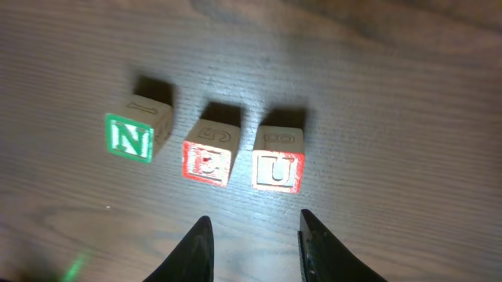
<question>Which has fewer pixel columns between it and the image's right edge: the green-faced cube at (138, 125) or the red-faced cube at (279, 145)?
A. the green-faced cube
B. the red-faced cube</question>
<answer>B.</answer>
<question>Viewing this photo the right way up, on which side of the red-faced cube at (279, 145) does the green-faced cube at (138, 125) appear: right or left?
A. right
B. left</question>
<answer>B.</answer>
